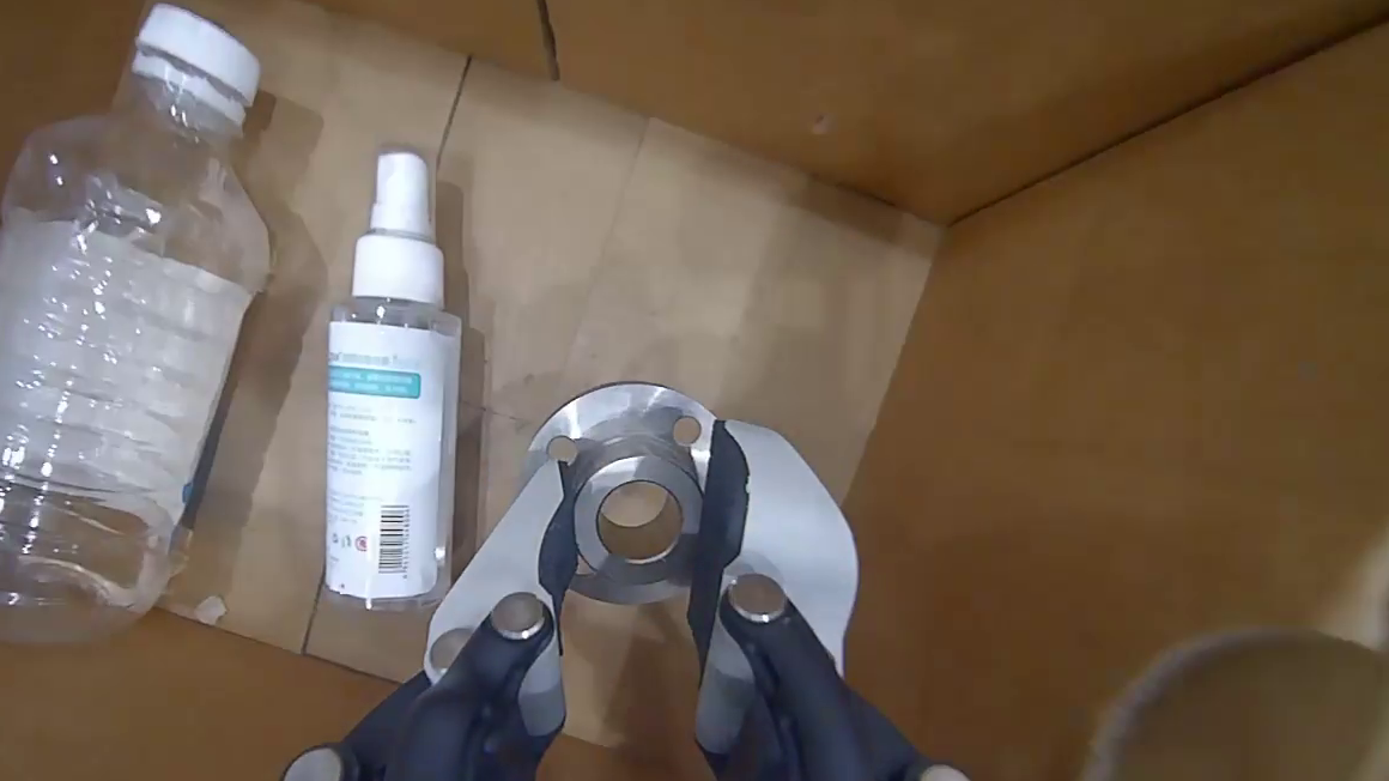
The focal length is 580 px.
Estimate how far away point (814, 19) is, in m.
0.12
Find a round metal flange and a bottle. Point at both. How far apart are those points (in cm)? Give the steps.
Round metal flange: at (614, 436), depth ≈ 12.9 cm
Bottle: at (392, 441), depth ≈ 16.5 cm
Gap in the image plane ≈ 6.6 cm
Depth gap = 16.5 - 12.9 = 3.6 cm
Straight-line distance = √(gap in the image plane² + depth gap²) = √(6.6² + 3.6²) = 7.5 cm
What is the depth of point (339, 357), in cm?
16.2
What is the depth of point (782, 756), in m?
0.07
